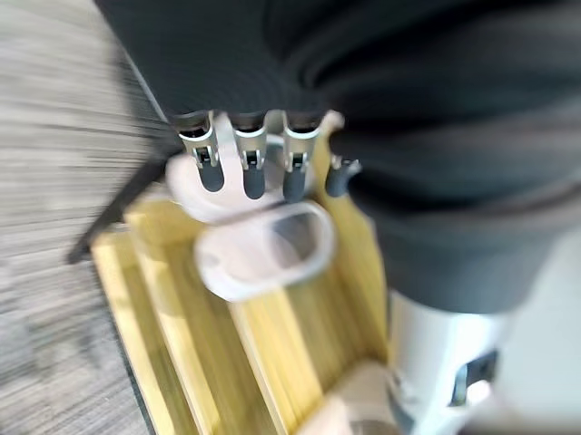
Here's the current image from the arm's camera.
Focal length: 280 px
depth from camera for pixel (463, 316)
approximately 8.5cm

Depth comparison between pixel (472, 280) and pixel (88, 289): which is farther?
pixel (88, 289)

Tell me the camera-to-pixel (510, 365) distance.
approximately 35.7cm

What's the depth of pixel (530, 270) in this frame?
approximately 7.2cm

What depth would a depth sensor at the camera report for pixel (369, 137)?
approximately 6.7cm

